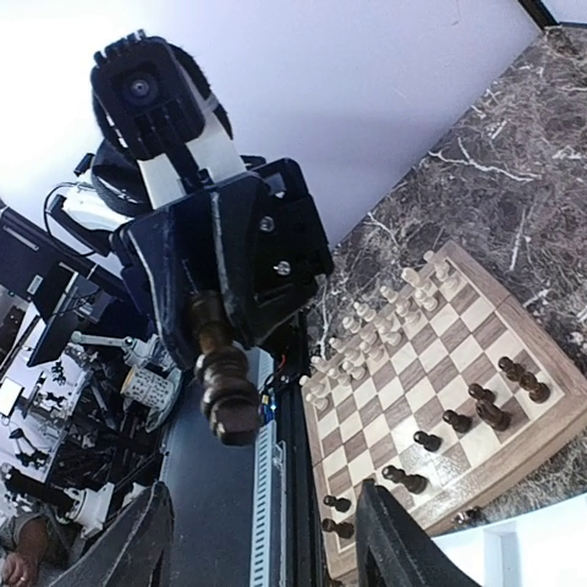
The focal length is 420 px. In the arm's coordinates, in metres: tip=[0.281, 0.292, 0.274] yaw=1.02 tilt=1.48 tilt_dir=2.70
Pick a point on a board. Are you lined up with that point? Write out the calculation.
Board: at (451, 349)
Going straight down, the gripper lands at: (567, 578)
Error right in the image ≈ -0.007 m
Error up in the image ≈ 0.240 m
Image right, in the arm's axes = (cos(yaw), sin(yaw)) = (cos(1.02), sin(1.02)) = (0.523, 0.852)
Image up, in the arm's axes = (-sin(yaw), cos(yaw)) = (-0.852, 0.523)
Move = error right × image right + error up × image up = -0.007 × (0.523, 0.852) + 0.240 × (-0.852, 0.523) = (-0.208, 0.120) m
New position = tip + move = (0.281, 0.292) + (-0.208, 0.120) = (0.073, 0.412) m
Distance to move = √((-0.208)² + 0.120²) = 0.240 m
Lined up (within 0.02 m)? 0.240 ≥ 0.02, so no
